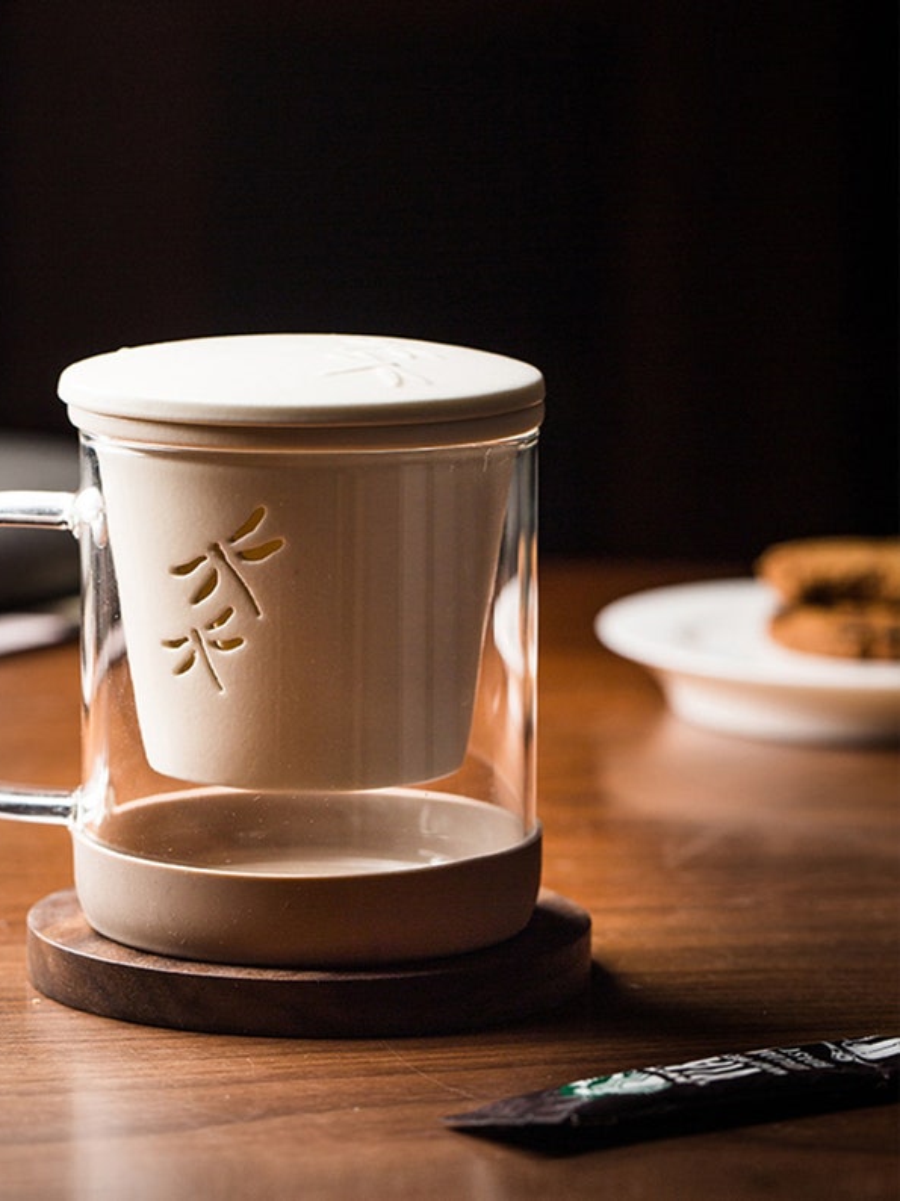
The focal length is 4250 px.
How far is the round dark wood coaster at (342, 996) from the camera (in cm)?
75.8
